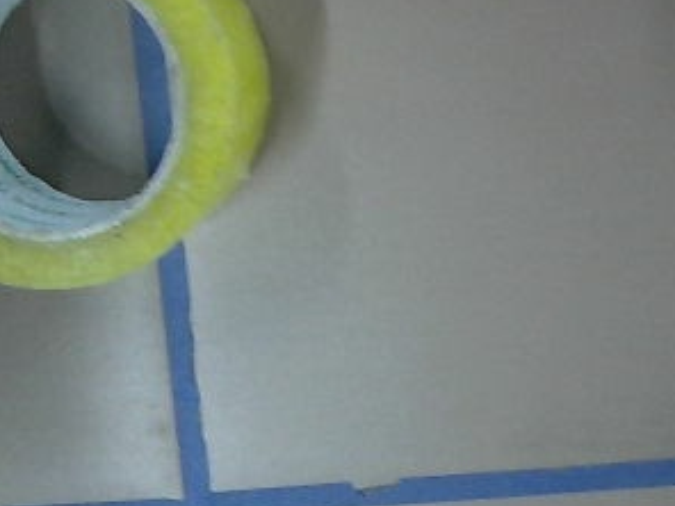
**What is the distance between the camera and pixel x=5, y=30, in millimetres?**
Maybe 355 millimetres.

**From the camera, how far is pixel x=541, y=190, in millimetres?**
About 344 millimetres.

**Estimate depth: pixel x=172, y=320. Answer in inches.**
I'd say 14.6 inches.

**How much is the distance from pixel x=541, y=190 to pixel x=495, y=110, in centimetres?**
It's about 3.0 centimetres.

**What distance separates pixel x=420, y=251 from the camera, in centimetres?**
I'd say 35.4 centimetres.

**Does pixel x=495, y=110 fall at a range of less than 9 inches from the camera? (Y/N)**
N

